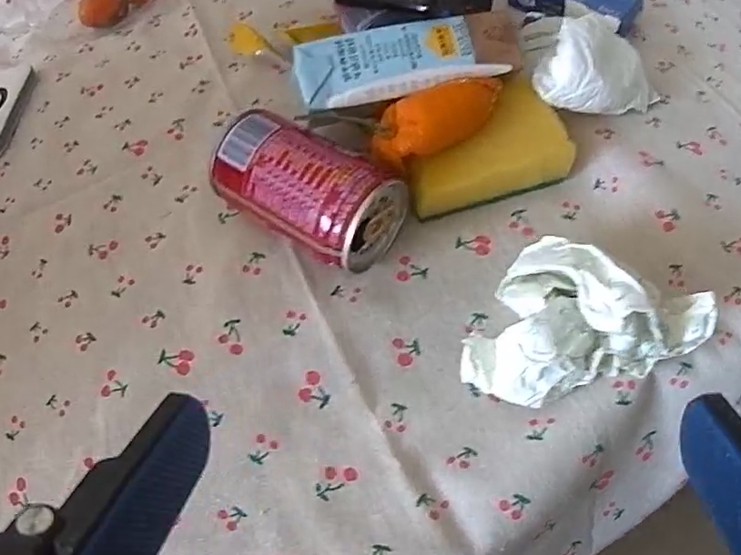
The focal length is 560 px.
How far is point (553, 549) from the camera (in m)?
0.231
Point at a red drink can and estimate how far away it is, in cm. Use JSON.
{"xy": [332, 201], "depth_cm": 23.0}
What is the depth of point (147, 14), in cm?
39.2
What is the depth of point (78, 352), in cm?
22.8
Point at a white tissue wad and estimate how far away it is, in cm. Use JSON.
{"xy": [591, 70], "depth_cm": 28.4}
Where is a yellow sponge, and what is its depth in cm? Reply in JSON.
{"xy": [524, 147], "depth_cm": 27.9}
